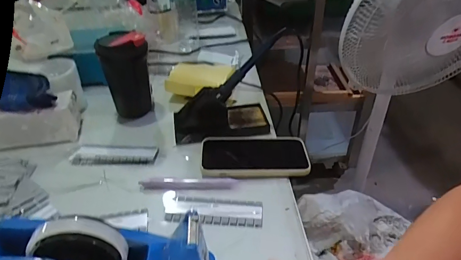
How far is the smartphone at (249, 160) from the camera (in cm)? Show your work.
Edge pixels: (201, 158), (309, 157)
Actual size across the line of sight ≈ 16.3 cm
Size in the image = √((309 - 201)² + (158 - 157)²) = 108 px
Focal length ≈ 340 px
Depth = focal length · actual size / size in the image = 340 · 16.3 / 108 = 51.3 cm
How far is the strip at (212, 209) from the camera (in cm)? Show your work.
Edge pixels: (163, 205), (262, 211)
Actual size across the line of sight ≈ 13.0 cm
Size in the image = √((262 - 163)² + (211 - 205)²) = 99 px
Depth = focal length · actual size / size in the image = 340 · 13.0 / 99 = 44.6 cm
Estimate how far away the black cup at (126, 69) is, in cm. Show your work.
Edge pixels: (114, 31), (144, 115)
Actual size across the line of sight ≈ 14.9 cm
Size in the image = √((144 - 114)² + (115 - 31)²) = 89 px
Depth = focal length · actual size / size in the image = 340 · 14.9 / 89 = 56.9 cm
